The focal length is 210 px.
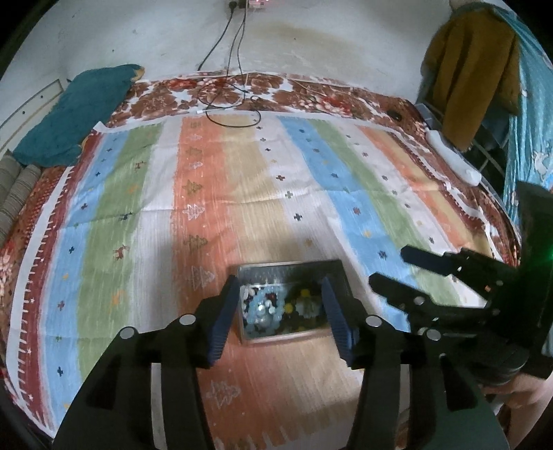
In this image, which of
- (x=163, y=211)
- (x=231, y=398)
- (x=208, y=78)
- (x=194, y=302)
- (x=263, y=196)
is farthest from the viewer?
(x=208, y=78)

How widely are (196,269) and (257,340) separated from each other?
0.485ft

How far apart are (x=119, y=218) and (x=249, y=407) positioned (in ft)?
1.237

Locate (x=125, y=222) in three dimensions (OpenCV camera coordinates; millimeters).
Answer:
(-284, -11, 315)

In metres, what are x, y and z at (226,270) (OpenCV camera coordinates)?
(-0.080, 0.062, 0.305)

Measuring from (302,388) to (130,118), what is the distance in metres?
0.876

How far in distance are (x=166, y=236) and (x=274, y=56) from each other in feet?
3.101

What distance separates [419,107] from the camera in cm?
98.9

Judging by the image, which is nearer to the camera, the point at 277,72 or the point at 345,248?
the point at 345,248

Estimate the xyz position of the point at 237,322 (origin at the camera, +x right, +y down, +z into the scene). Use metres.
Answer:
(-0.055, 0.122, 0.256)

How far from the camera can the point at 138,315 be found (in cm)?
23.0

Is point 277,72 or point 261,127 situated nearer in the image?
point 261,127

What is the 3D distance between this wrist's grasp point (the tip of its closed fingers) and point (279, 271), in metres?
0.144

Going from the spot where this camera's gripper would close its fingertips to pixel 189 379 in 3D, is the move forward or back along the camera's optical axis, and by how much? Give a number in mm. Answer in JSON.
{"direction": "back", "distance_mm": 83}

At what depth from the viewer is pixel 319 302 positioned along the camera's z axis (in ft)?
0.977

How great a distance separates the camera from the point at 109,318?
0.212 meters

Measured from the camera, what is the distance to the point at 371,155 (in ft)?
2.059

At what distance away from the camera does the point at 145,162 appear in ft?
1.377

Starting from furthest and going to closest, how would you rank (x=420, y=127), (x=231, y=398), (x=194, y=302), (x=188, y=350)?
(x=420, y=127)
(x=194, y=302)
(x=231, y=398)
(x=188, y=350)

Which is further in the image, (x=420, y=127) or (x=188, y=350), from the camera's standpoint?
(x=420, y=127)

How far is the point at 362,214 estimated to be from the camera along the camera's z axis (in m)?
0.438

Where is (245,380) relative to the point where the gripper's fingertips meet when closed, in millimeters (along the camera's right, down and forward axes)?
(-42, 153, 82)

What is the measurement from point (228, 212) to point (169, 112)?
0.520m

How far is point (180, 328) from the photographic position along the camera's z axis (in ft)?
0.231

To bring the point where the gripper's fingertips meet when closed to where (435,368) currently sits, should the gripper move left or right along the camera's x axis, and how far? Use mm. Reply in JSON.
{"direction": "right", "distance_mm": 53}

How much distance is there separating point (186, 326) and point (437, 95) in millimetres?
1514

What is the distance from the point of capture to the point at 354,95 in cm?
90.5
